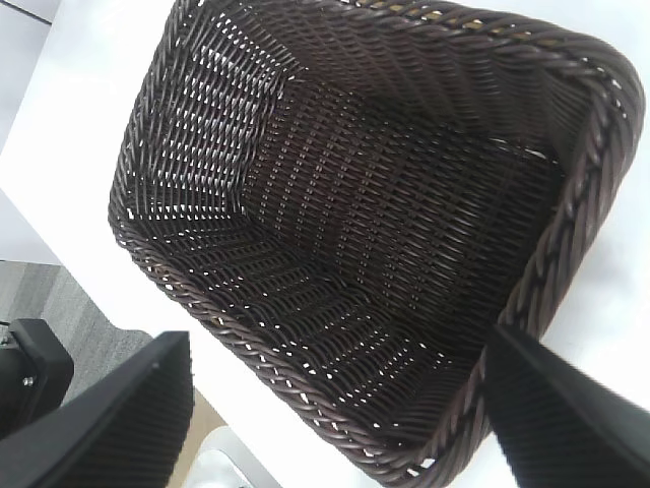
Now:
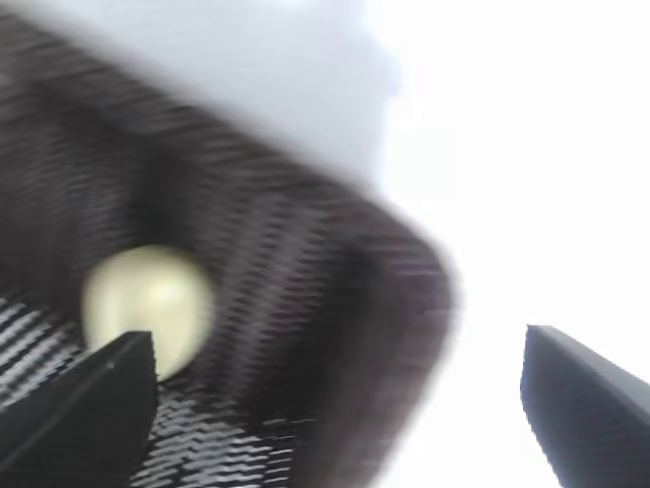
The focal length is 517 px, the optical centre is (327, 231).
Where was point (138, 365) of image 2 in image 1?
on the gripper
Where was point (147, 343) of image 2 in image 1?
on the gripper
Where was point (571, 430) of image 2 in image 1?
on the gripper
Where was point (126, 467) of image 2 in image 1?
on the gripper
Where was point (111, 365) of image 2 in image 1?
on the gripper
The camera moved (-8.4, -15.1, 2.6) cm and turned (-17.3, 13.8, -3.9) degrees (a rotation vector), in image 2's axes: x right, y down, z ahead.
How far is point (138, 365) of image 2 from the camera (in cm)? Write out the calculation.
Match in image 1: it moves with the camera, so can't triangulate
Depth ~ 11.3 cm
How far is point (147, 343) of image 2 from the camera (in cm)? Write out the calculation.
Match in image 1: it moves with the camera, so can't triangulate
Depth ~ 11.7 cm
